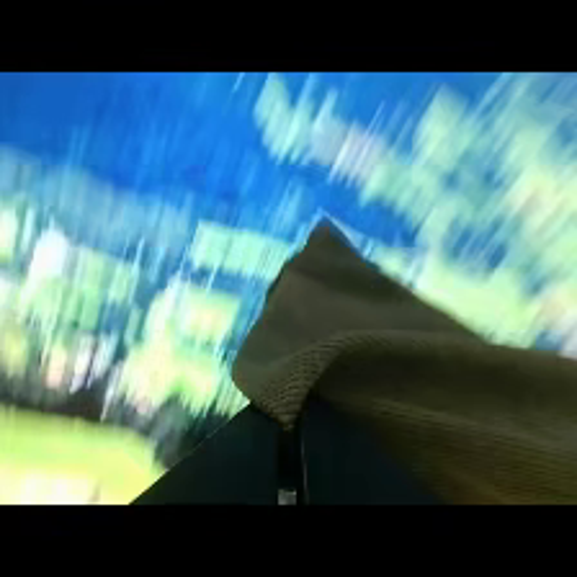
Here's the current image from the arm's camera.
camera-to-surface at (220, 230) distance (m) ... 0.42
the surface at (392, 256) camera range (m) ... 0.42
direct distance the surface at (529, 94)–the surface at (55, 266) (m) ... 0.35
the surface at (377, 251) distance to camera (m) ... 0.42
